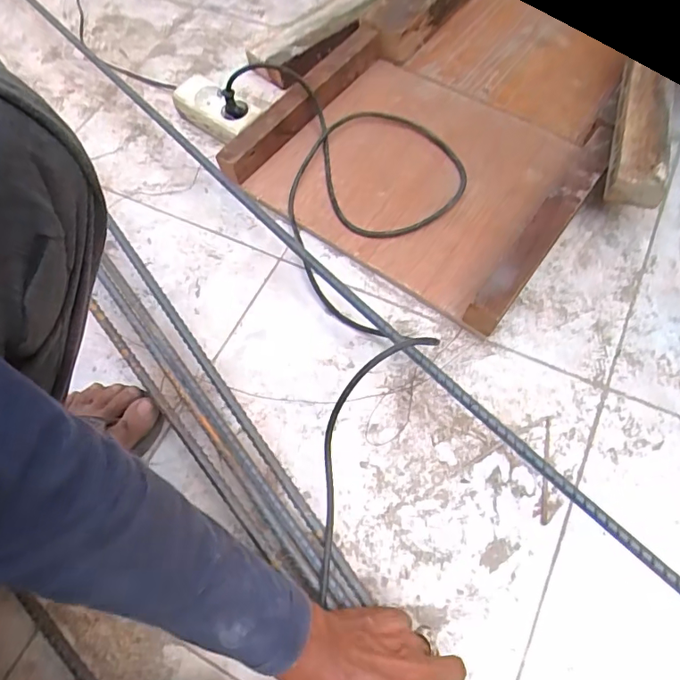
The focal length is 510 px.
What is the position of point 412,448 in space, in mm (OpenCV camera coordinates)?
(75, 111, 521)

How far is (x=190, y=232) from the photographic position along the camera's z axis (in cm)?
67.1

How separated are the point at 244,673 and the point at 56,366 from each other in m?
0.323

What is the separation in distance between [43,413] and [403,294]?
42.8 cm

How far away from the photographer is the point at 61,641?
464 millimetres

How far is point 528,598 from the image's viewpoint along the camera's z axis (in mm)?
456

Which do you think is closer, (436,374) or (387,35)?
(436,374)

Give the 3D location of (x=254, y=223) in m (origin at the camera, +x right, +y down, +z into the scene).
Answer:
(-0.112, -0.153, 0.666)

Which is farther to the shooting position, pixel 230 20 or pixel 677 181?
pixel 230 20

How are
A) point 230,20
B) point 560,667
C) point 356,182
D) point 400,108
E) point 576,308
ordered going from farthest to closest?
point 230,20
point 400,108
point 356,182
point 576,308
point 560,667

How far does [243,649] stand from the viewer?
0.325m

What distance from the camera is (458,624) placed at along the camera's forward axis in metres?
0.451

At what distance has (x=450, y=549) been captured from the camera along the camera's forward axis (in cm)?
47.6

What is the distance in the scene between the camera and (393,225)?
2.065ft

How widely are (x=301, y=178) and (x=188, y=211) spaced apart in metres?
0.160

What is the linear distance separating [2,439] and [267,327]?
15.21 inches

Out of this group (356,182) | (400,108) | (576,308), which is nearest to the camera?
(576,308)

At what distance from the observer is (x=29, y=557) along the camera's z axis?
0.259 meters

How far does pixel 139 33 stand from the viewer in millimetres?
911

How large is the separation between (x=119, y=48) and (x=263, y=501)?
0.845 m

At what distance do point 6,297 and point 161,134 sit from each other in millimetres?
591

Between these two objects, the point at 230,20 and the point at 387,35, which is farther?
the point at 230,20

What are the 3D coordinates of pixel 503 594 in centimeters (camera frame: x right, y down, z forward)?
(14.8, 23.0, 45.8)
